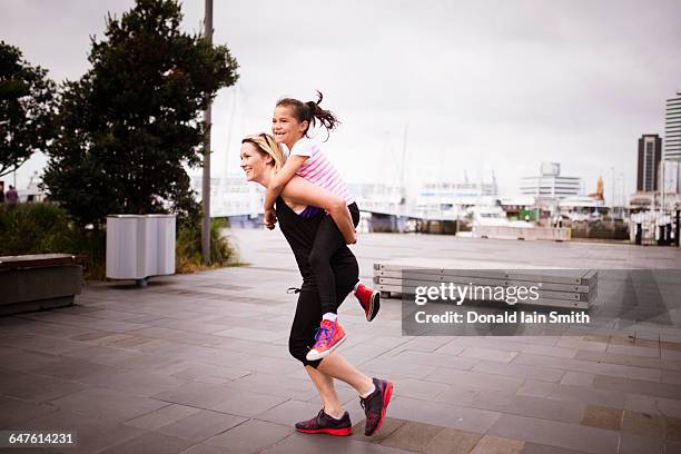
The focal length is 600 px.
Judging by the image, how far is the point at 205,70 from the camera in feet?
36.1

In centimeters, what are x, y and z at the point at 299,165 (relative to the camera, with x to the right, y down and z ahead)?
(-21, -32, 314)

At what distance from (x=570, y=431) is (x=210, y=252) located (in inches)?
409

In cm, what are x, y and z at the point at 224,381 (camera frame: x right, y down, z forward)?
(-89, 117, 457)

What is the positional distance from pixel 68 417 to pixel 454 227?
32.7 m

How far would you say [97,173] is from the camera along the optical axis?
10055 mm

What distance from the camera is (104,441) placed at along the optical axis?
3.33m

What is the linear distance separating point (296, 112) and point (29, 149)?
11.8 metres

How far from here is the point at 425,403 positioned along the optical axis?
411cm

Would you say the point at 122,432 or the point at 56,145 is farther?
the point at 56,145

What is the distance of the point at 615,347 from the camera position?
6.02m

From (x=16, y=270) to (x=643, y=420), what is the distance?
6.58 metres

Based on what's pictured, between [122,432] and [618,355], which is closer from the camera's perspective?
[122,432]

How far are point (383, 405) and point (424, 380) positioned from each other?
136 centimetres

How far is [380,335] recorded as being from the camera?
642 cm

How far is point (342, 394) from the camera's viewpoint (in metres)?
4.35

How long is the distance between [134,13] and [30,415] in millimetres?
8859

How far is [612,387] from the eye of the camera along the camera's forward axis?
180 inches

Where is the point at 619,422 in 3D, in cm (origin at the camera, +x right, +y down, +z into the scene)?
(176, 123, 378)

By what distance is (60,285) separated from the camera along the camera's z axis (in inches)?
296

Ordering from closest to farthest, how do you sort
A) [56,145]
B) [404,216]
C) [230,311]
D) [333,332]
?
1. [333,332]
2. [230,311]
3. [56,145]
4. [404,216]

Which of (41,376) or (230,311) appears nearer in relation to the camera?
(41,376)

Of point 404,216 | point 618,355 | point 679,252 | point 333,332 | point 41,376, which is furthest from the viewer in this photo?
point 404,216
